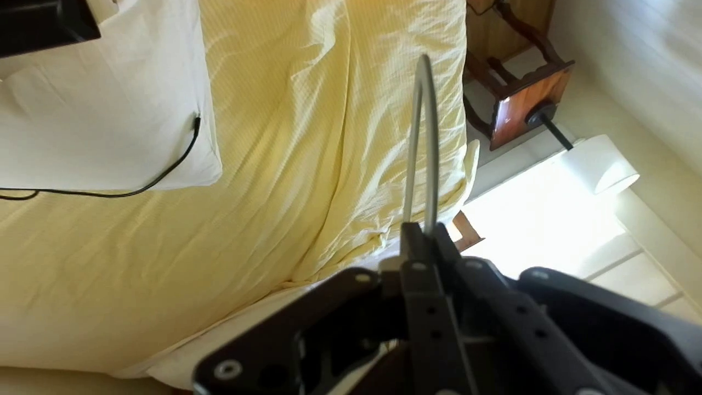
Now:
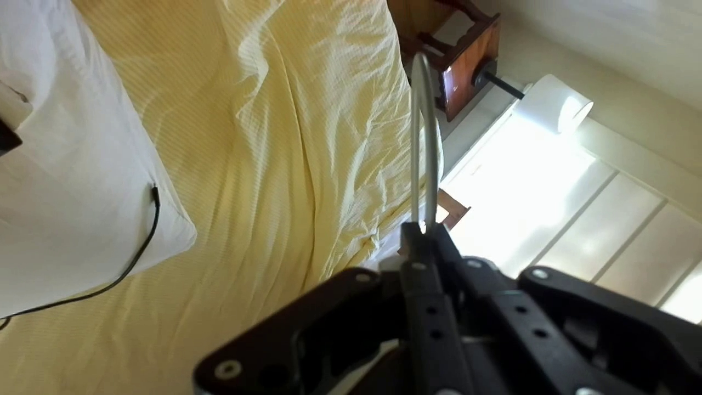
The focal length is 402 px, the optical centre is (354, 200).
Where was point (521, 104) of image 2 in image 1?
[567, 155]
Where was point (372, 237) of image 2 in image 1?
[381, 234]
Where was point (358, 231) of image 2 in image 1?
[370, 224]
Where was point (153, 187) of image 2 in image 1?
[197, 117]
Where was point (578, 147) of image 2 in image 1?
[611, 215]
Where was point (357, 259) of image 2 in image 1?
[360, 250]
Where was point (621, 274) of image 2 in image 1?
hidden
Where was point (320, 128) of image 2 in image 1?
[364, 114]
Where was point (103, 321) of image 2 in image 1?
[114, 226]
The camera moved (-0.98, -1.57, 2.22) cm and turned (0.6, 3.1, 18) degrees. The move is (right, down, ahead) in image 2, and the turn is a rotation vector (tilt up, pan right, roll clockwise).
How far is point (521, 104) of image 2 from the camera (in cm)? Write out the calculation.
Match in image 1: (567, 155)
Lens distortion: small
With the camera's turn undone = (567, 155) rotated by (-0.6, -3.1, -18) degrees = (517, 102)
Disparity in x = 517 - 521 = -4 px, too small to triangulate
Depth: about 196.5 cm
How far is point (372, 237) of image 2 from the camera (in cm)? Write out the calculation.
Match in image 1: (381, 234)
Lens distortion: small
With the camera's turn undone = (381, 234) rotated by (-0.6, -3.1, -18) degrees = (369, 231)
Disparity in y = 231 - 237 = -6 px, too small to triangulate
Depth: about 154.4 cm
